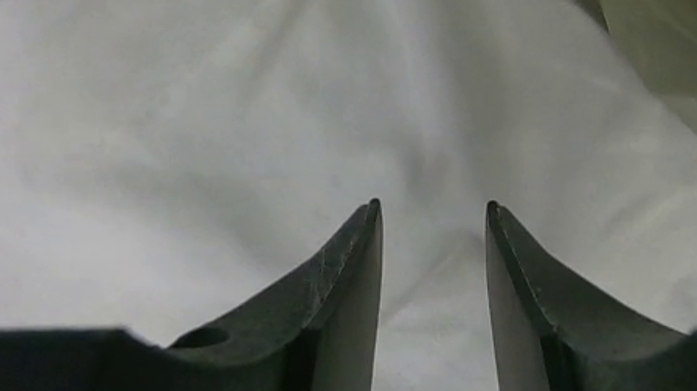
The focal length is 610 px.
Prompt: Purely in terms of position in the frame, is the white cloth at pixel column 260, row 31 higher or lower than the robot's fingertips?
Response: Higher

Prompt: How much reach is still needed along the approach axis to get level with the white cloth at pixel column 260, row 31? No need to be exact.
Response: Roughly 0.06 meters

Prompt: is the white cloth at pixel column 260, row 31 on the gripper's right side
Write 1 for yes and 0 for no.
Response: 0

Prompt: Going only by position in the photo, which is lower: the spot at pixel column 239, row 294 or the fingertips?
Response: The spot at pixel column 239, row 294

